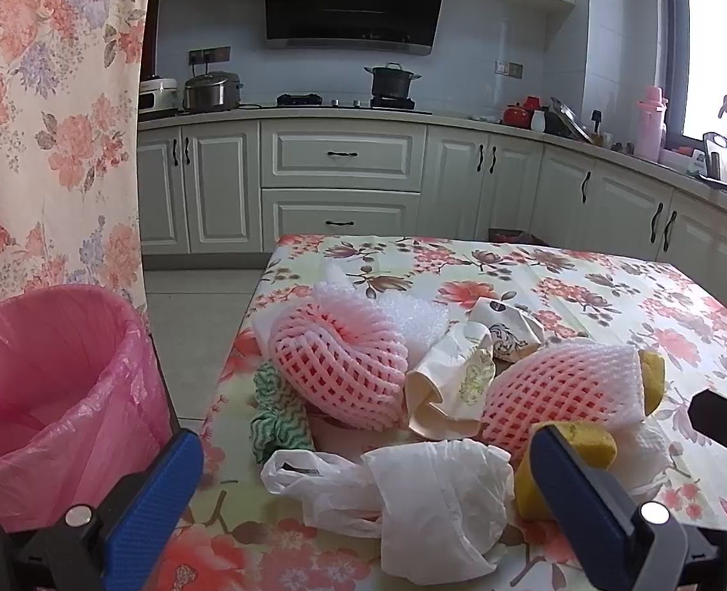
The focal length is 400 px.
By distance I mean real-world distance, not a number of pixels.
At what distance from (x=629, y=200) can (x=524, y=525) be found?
129.4cm

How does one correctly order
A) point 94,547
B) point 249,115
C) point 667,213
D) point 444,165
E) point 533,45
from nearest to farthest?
point 94,547
point 667,213
point 249,115
point 444,165
point 533,45

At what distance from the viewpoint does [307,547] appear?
7.47 inches

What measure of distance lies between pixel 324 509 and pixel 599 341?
35.7 centimetres

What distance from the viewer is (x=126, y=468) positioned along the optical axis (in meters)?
0.200

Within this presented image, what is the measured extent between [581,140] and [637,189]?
1.690 feet

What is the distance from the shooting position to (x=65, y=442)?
0.150 metres

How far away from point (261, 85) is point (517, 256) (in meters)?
1.950

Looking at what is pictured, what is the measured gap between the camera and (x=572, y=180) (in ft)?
4.801

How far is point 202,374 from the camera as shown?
48.14 inches

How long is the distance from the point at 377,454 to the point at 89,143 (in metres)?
0.596

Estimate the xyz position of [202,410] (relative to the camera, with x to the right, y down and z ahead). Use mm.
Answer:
(-483, 337, 1075)

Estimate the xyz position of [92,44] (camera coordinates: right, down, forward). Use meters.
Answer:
(-0.406, -0.388, 0.400)

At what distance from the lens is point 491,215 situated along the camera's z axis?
184.1 cm

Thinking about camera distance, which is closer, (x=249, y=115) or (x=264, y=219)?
(x=249, y=115)

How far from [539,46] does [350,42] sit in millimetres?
1151

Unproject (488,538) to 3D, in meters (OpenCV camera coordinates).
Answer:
(0.061, 0.118, 0.160)

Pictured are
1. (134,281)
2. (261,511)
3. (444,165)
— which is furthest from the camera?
(444,165)

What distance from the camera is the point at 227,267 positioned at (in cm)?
190.9

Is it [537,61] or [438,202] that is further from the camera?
[537,61]

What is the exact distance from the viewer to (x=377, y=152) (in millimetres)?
1694

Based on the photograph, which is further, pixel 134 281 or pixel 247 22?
pixel 247 22

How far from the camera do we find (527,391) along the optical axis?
9.44 inches
